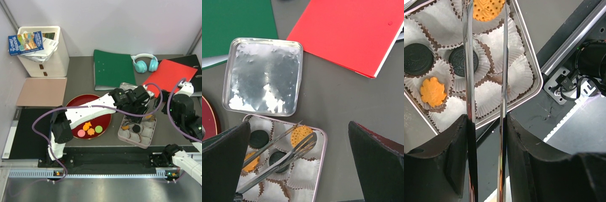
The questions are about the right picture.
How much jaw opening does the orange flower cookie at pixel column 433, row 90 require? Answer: 38 millimetres
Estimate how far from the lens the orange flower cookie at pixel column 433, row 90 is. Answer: 258 millimetres
